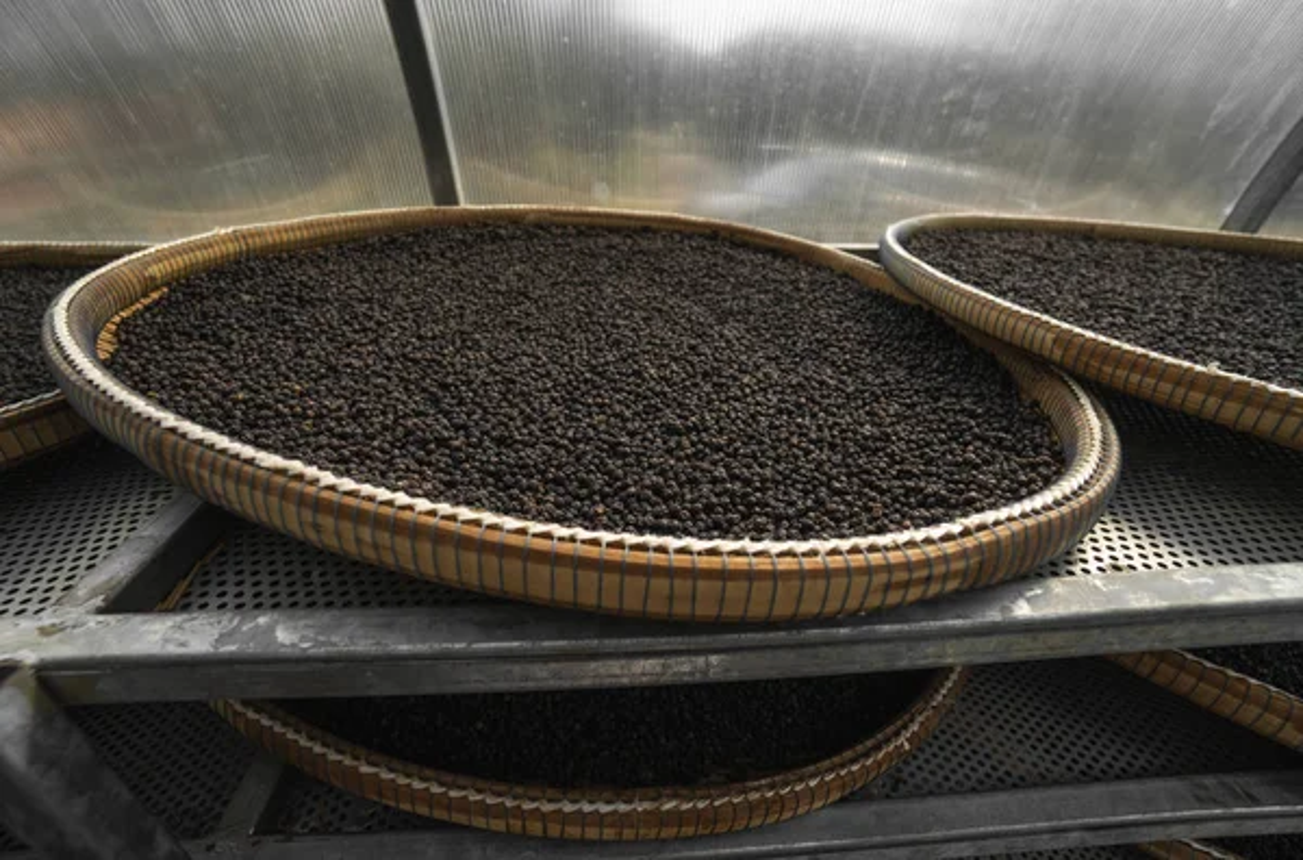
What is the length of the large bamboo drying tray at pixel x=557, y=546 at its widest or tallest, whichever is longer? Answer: 63.3 centimeters
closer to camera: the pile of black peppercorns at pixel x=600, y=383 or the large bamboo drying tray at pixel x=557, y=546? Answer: the large bamboo drying tray
